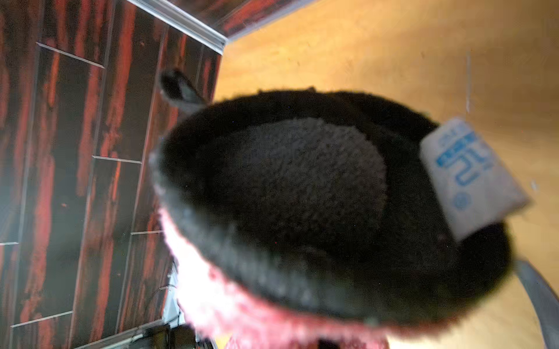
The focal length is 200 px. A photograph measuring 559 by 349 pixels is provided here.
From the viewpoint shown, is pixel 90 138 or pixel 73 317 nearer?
pixel 90 138

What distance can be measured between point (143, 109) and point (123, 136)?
9.3 cm

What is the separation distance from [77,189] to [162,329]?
1.401 feet

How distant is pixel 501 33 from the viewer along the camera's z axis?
0.17 m

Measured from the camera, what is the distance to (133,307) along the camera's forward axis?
717 mm

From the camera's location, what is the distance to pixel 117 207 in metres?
0.61

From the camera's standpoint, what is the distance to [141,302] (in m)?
0.73

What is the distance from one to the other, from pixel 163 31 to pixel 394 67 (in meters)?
0.66

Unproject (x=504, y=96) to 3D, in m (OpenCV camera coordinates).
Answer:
(0.184, -0.059, 0.161)

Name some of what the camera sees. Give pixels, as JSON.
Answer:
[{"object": "bunched pink rag", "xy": [256, 320]}, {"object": "white label tag", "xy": [469, 178]}]

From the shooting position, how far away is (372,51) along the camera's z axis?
252mm

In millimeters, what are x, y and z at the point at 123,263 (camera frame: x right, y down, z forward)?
(-537, 286, 662)

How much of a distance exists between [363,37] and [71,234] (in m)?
0.84

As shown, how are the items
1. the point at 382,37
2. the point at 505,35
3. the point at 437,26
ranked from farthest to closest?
the point at 382,37
the point at 437,26
the point at 505,35

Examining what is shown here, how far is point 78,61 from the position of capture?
1.602 ft

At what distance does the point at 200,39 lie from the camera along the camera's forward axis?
636 mm

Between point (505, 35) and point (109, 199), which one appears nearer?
point (505, 35)

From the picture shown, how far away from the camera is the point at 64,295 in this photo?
1.905 ft
